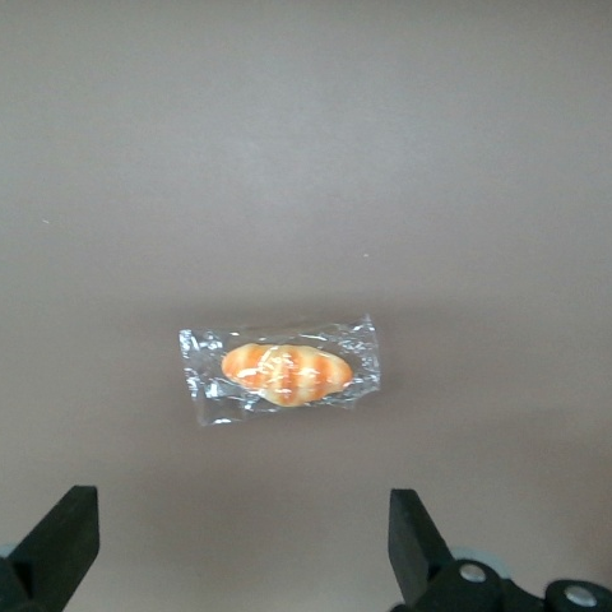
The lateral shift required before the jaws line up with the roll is 2.0 cm right.
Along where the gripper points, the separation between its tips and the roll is 31.7 cm.
